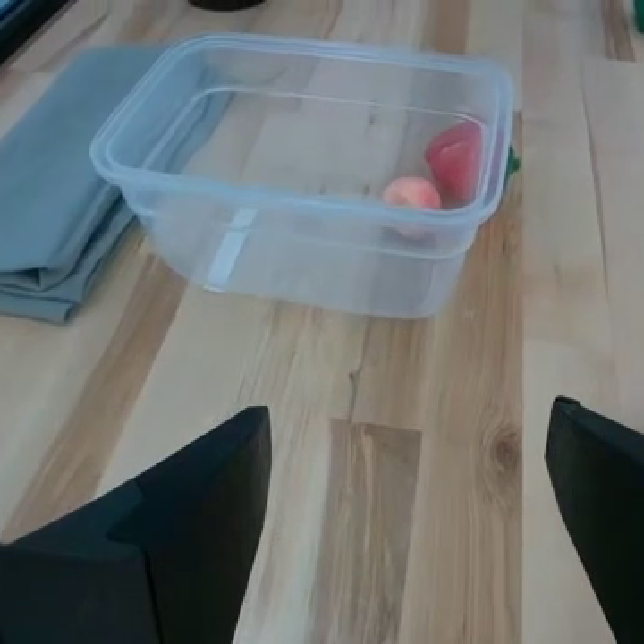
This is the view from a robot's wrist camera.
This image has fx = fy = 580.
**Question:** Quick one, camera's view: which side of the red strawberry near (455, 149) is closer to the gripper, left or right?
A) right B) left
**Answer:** B

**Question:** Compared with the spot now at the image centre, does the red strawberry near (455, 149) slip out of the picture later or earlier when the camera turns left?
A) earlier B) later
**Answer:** A

